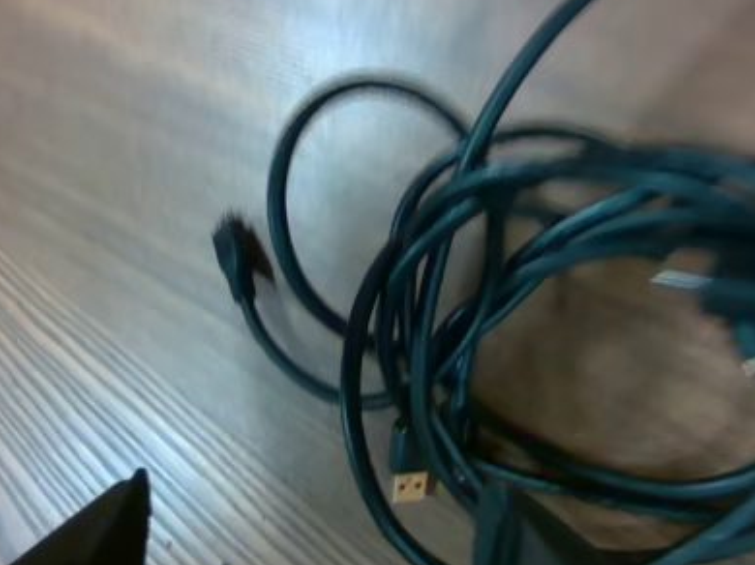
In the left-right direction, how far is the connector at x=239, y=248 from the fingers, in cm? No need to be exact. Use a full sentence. The horizontal offset in the image from the tool tip to the connector at x=239, y=248 is 4 cm left.
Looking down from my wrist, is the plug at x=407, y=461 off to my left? no
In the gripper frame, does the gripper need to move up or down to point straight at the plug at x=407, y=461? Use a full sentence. For pointing at the plug at x=407, y=461, the required vertical shift in the gripper's frame is down.
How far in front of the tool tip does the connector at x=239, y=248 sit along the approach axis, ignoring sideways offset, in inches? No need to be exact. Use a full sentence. Measured along the approach axis, the fingertips are short of the connector at x=239, y=248 by 7 in.
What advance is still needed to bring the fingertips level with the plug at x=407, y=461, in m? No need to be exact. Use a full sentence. The plug at x=407, y=461 lies ahead of the gripper tips, along the gripper axis, by 0.10 m.
